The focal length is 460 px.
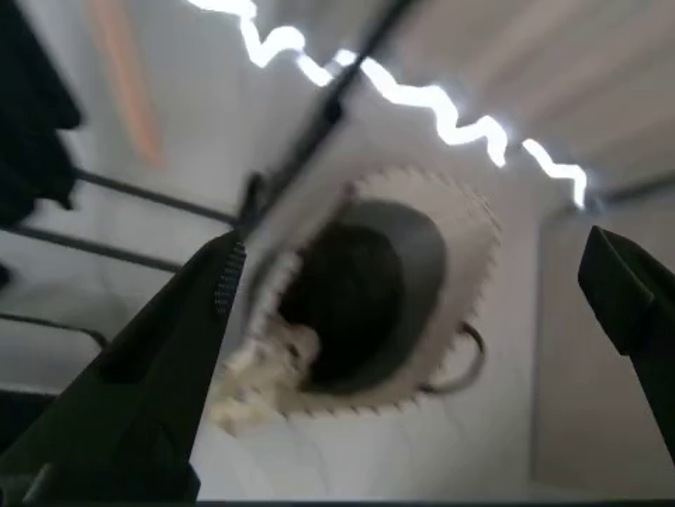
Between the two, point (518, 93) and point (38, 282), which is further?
point (518, 93)

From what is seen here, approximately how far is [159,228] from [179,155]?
0.573 ft

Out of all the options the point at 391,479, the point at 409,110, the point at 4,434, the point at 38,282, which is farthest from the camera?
the point at 409,110

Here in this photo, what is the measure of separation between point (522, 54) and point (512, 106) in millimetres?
210

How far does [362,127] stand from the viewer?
4.047ft

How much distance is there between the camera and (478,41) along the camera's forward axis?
105.1 cm

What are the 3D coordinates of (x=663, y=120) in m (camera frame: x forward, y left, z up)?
(1.085, -0.835, 0.342)

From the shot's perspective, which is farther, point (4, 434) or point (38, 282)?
point (38, 282)

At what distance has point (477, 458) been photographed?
46.58 inches

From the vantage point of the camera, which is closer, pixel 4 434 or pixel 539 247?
pixel 4 434

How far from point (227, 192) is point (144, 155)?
0.189 metres

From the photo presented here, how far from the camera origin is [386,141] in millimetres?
1251

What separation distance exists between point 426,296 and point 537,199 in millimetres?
725

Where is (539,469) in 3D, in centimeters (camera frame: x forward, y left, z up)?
(121.3, -56.3, -60.4)

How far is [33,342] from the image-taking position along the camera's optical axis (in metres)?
0.921

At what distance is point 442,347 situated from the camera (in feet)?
2.474

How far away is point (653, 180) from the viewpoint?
1.216 metres

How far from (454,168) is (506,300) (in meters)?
0.421

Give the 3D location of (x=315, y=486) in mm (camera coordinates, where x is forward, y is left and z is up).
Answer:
(1039, 48, -531)

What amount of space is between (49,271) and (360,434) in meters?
0.755

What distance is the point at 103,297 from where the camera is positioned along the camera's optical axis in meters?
0.971

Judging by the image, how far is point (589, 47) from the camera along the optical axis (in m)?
0.950

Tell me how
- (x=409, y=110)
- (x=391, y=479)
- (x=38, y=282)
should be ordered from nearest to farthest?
(x=38, y=282), (x=391, y=479), (x=409, y=110)
